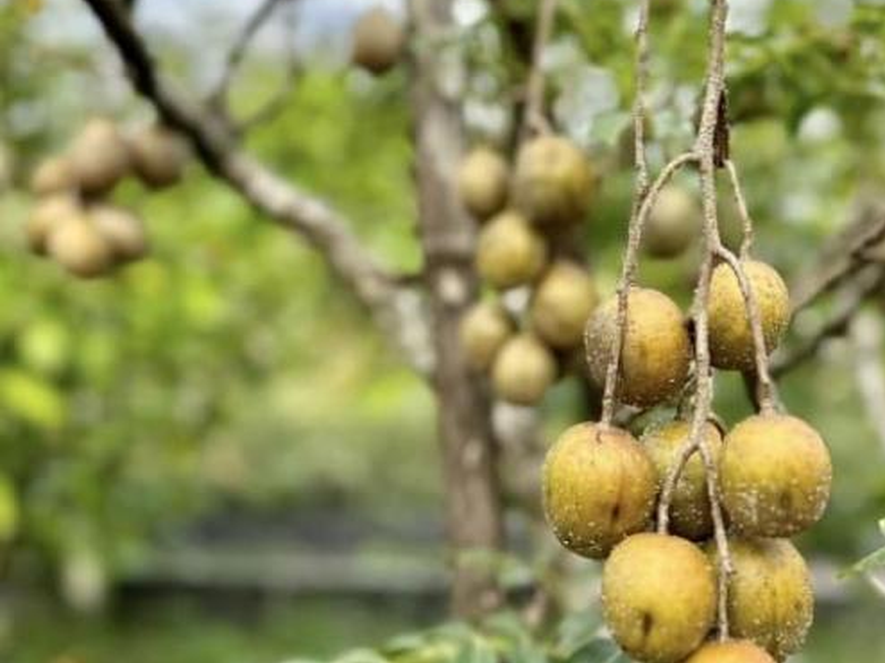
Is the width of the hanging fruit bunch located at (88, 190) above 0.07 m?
yes
